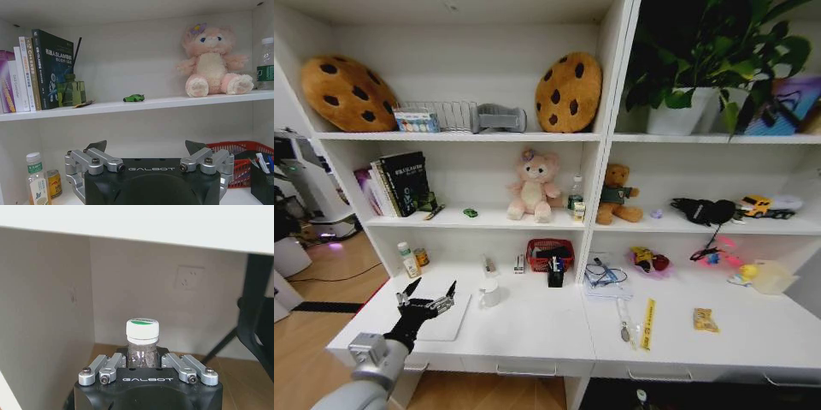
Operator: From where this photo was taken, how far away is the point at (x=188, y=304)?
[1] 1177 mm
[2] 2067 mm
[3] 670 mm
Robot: 3
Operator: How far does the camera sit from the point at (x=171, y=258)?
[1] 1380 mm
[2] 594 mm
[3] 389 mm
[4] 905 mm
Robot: 2
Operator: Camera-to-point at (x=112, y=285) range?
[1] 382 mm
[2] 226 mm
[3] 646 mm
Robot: 3
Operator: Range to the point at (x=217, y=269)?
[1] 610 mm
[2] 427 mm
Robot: 1
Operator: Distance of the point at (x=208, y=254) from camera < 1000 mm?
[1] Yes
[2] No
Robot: 1
